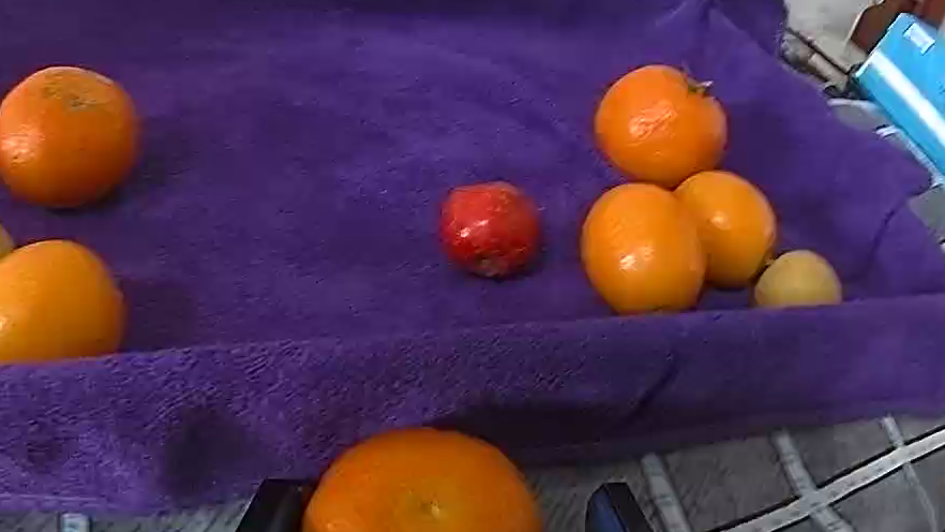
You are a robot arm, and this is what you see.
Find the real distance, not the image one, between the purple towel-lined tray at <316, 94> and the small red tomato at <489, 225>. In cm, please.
9.2 cm.
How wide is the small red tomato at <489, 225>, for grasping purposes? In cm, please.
2.5 cm.
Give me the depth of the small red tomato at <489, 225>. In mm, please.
157 mm.
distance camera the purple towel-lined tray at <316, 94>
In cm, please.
20.9 cm.
